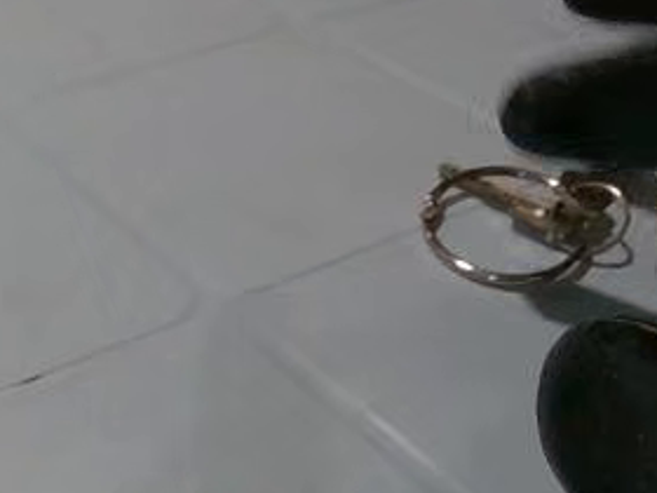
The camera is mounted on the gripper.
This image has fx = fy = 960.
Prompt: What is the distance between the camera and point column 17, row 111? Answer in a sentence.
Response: From the lens, point column 17, row 111 is about 28.2 centimeters away.

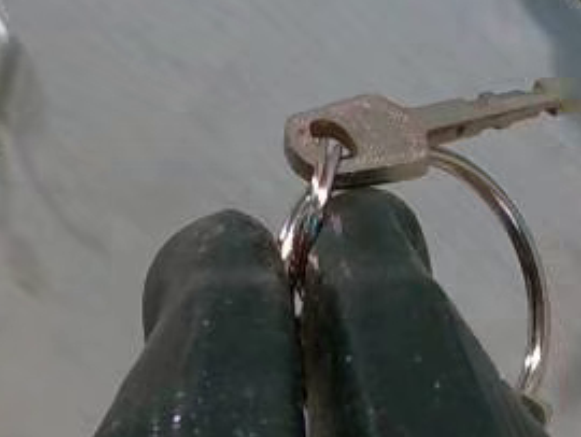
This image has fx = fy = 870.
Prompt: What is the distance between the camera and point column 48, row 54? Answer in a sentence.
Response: From the lens, point column 48, row 54 is about 27.0 centimeters away.

